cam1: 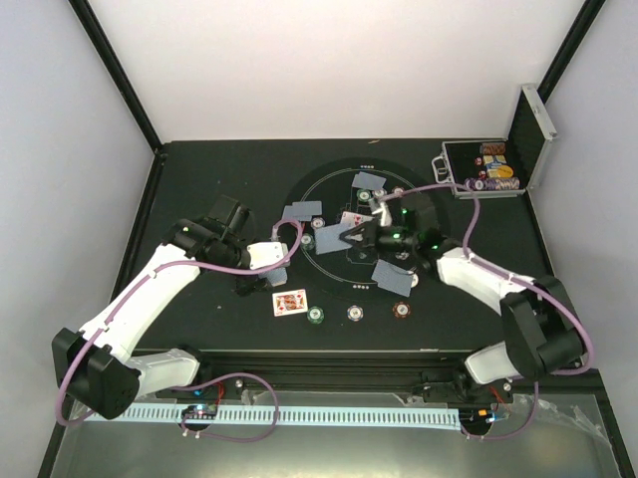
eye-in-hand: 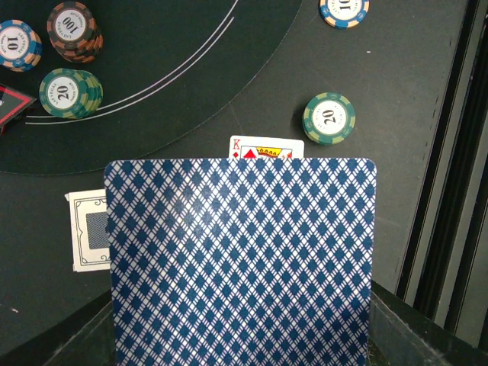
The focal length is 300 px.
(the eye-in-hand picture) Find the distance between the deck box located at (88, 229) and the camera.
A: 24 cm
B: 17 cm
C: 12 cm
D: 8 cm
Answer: A: 24 cm
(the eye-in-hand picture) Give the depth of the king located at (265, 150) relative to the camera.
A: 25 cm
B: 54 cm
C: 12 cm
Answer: A: 25 cm
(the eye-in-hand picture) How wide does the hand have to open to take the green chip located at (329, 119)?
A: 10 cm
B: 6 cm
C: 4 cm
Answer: C: 4 cm
